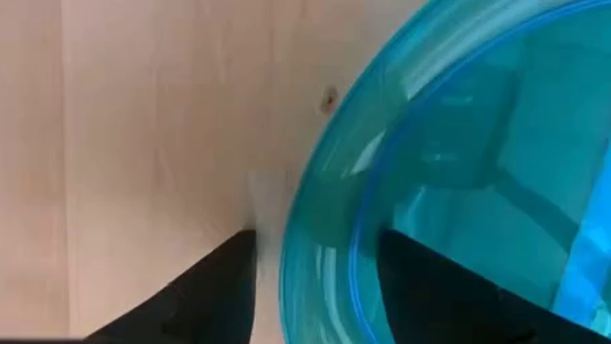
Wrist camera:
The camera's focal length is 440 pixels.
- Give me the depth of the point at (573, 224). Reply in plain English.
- In camera coordinates, the point at (573, 224) has a depth of 108 millimetres.
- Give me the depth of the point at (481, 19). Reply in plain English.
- In camera coordinates, the point at (481, 19) has a depth of 90 millimetres.
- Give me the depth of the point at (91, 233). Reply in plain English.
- In camera coordinates, the point at (91, 233) has a depth of 101 millimetres.
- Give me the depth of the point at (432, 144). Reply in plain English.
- In camera coordinates, the point at (432, 144) has a depth of 99 millimetres.
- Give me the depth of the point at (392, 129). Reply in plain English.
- In camera coordinates, the point at (392, 129) has a depth of 97 millimetres.
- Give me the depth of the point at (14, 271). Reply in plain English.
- In camera coordinates, the point at (14, 271) has a depth of 103 millimetres.
